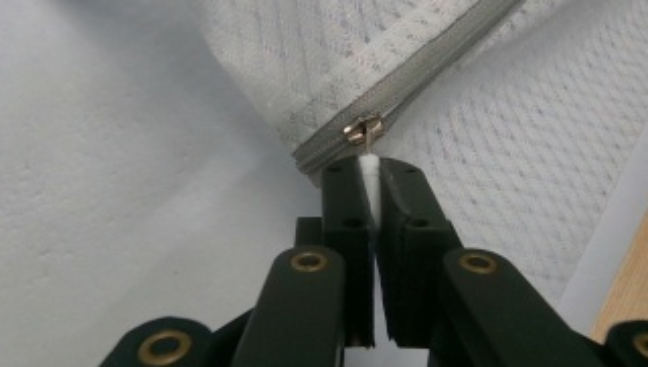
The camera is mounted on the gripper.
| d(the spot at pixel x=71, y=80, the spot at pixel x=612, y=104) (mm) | 209 |
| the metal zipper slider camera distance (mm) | 130 |
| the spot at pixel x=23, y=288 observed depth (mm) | 116 |
